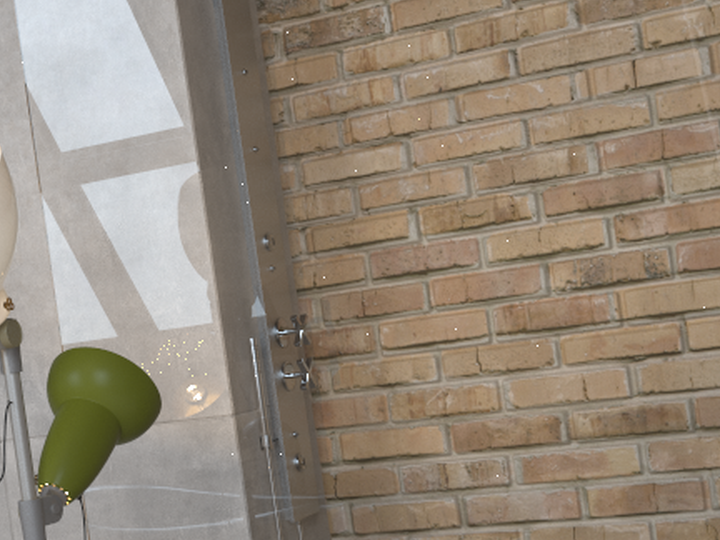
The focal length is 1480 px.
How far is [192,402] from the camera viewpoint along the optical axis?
2.33 metres

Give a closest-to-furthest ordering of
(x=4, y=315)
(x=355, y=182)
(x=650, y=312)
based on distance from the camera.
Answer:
(x=4, y=315)
(x=650, y=312)
(x=355, y=182)

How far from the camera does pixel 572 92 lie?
212 cm

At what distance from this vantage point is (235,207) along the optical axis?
7.54 feet

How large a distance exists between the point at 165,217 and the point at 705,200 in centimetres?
82

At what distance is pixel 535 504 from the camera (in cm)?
215

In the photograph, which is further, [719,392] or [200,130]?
[200,130]

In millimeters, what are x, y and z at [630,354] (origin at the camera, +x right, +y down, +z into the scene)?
(371, 118, 2097)

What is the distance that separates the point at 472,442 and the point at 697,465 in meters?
0.31

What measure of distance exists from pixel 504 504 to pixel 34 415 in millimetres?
1355

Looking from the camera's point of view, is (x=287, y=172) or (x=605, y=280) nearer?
(x=605, y=280)

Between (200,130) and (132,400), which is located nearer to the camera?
(132,400)

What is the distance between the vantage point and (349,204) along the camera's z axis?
7.32 feet

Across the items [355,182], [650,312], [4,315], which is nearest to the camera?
[4,315]

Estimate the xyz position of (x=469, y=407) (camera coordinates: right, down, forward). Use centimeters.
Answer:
(16, 20, 218)

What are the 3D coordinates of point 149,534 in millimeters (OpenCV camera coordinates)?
(-340, 428, 2358)

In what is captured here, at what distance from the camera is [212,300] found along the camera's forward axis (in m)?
2.31

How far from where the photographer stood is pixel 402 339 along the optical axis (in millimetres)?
2208

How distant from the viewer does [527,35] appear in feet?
7.02

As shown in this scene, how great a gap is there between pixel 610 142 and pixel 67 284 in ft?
2.94

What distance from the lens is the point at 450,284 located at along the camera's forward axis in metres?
2.18

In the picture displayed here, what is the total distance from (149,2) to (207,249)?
1.32ft

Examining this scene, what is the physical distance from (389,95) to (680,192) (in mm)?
440
